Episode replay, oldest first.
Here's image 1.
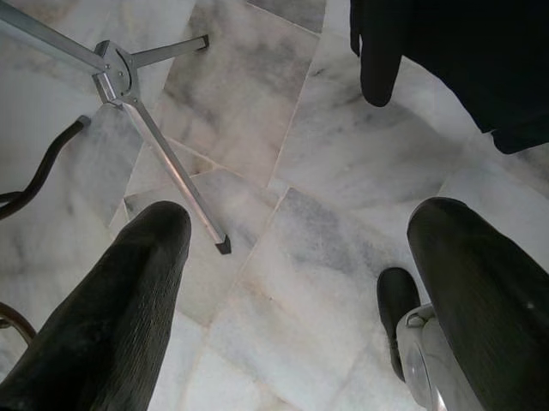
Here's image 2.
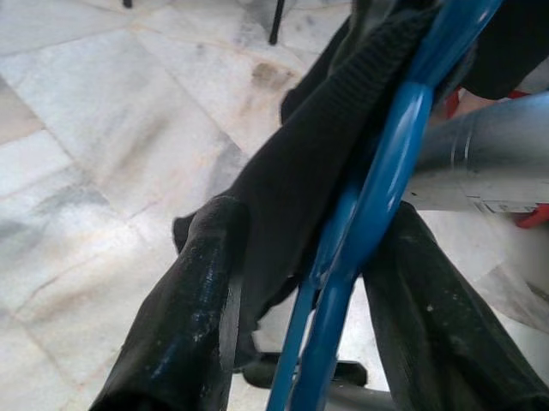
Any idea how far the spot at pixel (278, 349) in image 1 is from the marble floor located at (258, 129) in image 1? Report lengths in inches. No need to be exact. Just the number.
17

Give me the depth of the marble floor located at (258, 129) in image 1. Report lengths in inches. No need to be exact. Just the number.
27

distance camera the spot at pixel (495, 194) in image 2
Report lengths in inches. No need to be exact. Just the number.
11

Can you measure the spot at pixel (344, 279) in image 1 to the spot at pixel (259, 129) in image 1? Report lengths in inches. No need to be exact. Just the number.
13

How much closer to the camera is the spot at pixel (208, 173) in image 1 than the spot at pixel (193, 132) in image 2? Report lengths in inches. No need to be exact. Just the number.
5

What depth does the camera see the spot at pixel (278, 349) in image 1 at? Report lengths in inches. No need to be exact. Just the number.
25

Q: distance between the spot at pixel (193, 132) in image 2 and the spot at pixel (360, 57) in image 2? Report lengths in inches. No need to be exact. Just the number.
32

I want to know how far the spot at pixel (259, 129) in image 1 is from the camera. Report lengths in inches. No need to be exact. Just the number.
27

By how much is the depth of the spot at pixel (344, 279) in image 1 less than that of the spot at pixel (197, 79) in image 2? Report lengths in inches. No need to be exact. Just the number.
10

